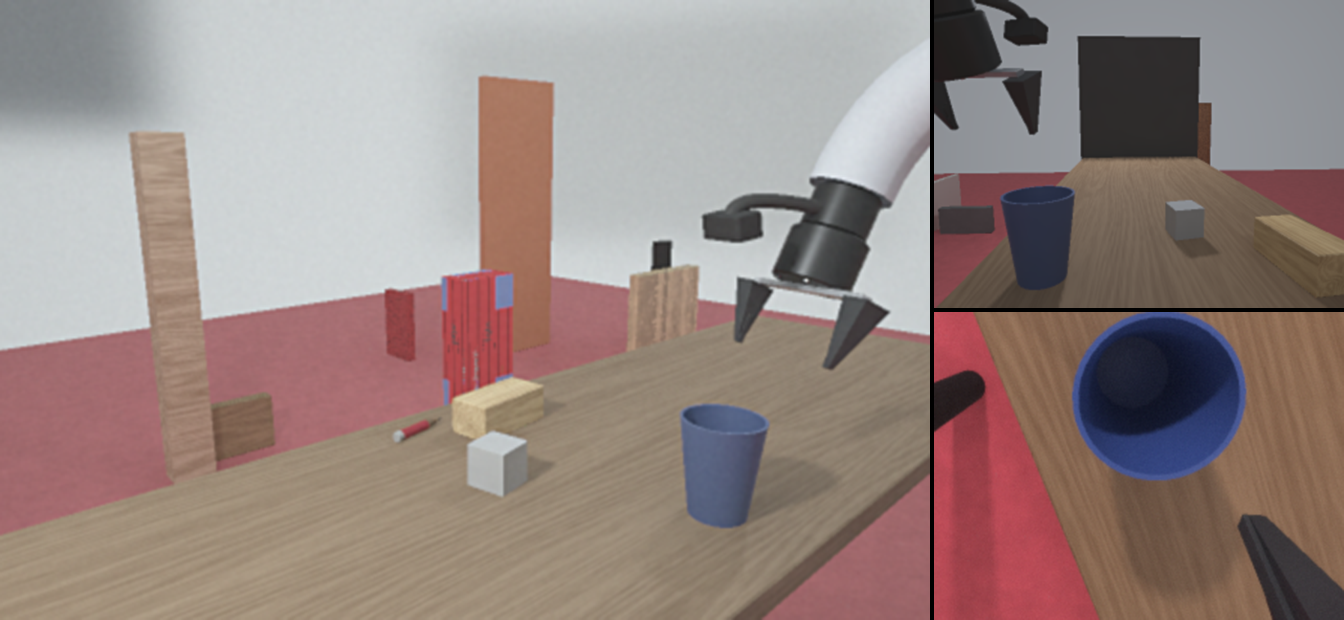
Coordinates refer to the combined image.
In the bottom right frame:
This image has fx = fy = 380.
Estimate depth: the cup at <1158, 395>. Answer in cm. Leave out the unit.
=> 28.9
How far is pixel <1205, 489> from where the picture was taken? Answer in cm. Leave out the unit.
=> 32.7
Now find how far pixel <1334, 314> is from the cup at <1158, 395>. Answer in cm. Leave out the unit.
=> 14.1
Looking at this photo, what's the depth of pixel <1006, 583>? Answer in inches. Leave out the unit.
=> 47.0
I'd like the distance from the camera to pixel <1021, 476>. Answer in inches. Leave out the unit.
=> 42.5
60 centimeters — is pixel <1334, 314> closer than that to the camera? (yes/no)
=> yes
